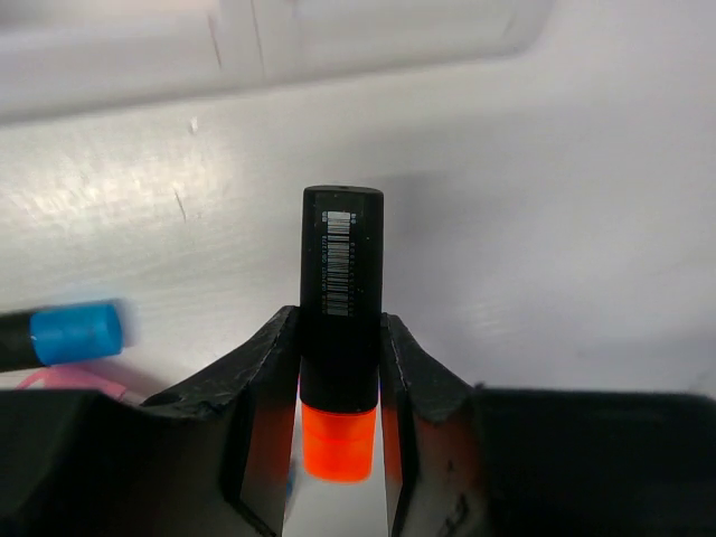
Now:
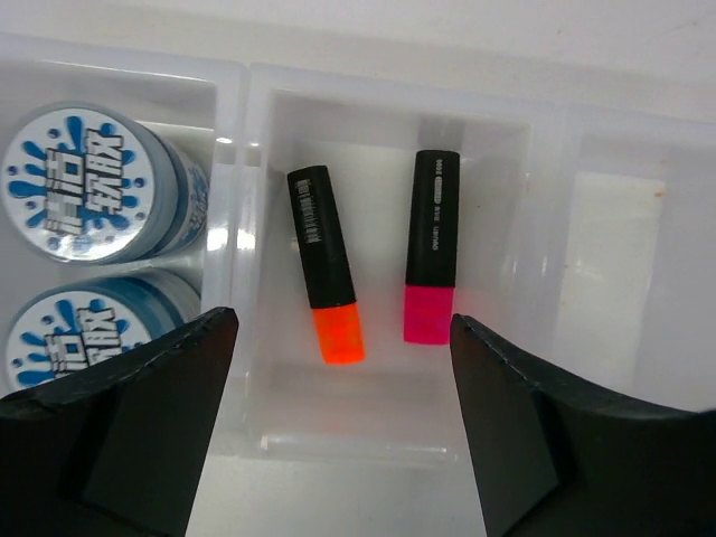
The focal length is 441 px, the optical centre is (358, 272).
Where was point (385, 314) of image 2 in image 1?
out of view
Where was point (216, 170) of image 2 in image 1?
out of view
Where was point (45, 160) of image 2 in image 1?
out of view
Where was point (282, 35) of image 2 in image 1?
out of view
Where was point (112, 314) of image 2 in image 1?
out of view
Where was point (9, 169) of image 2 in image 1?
out of view
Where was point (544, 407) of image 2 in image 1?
on the gripper
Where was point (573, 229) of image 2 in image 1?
out of view
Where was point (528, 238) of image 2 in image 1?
out of view
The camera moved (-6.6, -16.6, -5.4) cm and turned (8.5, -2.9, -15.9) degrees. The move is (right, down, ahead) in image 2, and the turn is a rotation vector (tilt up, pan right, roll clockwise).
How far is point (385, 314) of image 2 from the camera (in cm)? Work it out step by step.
Same point in image 1: out of view, so can't triangulate
Depth ≈ 25.2 cm
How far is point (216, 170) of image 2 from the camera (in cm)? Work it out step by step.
Same point in image 1: out of view, so can't triangulate
Depth ≈ 16.5 cm
